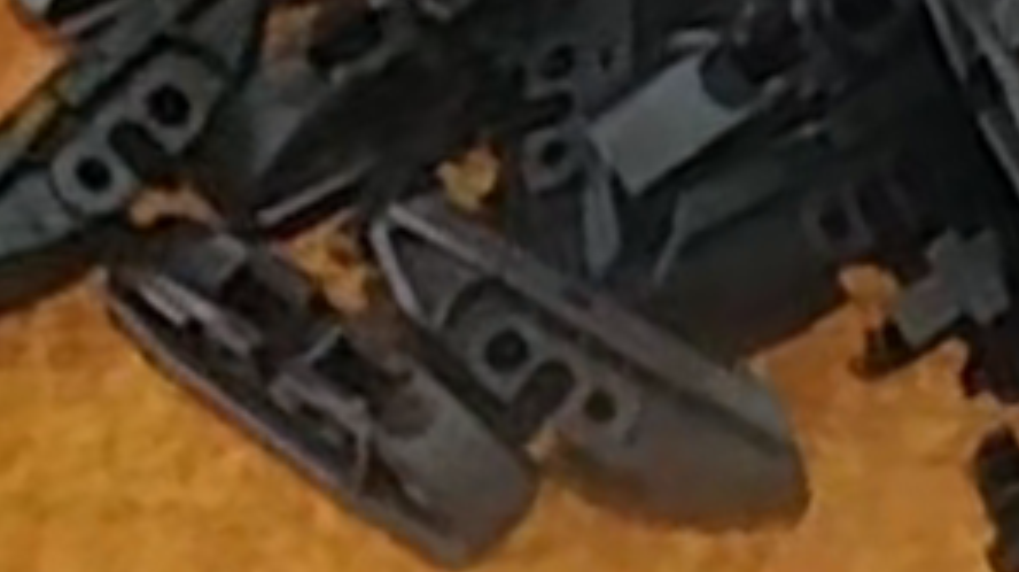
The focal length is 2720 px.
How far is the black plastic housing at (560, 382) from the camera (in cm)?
38.7
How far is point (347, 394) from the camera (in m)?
0.382
